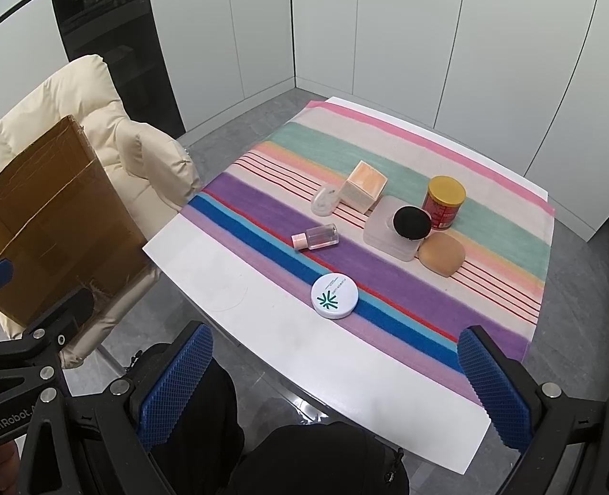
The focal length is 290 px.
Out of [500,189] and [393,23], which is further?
[393,23]

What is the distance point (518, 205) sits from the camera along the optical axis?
424mm

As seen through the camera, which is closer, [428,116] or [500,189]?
[500,189]

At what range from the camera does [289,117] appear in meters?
1.398

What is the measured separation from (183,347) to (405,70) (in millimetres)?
1336

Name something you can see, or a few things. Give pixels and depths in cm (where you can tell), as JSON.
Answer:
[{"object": "black puff", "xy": [411, 224], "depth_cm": 37.1}, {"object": "tan sponge", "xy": [442, 253], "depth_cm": 36.4}, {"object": "small clear bottle", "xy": [315, 237]}, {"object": "yellow lid", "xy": [443, 202], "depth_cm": 36.1}, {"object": "small clear container", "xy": [324, 200]}, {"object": "peach box", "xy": [363, 187], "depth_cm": 39.6}]

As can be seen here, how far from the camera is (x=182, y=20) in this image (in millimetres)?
868

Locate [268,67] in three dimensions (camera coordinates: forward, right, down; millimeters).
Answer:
(1363, -217, -964)

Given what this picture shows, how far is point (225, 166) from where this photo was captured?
1212 mm

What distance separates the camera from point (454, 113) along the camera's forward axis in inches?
40.58

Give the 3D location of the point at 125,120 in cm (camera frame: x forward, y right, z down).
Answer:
(56.3, -43.7, -29.7)

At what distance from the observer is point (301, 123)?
57.9 cm

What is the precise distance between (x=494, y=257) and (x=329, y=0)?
135.0cm

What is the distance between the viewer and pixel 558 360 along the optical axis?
24.97 inches

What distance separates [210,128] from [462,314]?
142.0 centimetres

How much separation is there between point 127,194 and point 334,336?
0.537 m

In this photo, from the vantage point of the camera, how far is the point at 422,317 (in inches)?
13.14

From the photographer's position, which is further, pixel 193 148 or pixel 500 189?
pixel 193 148
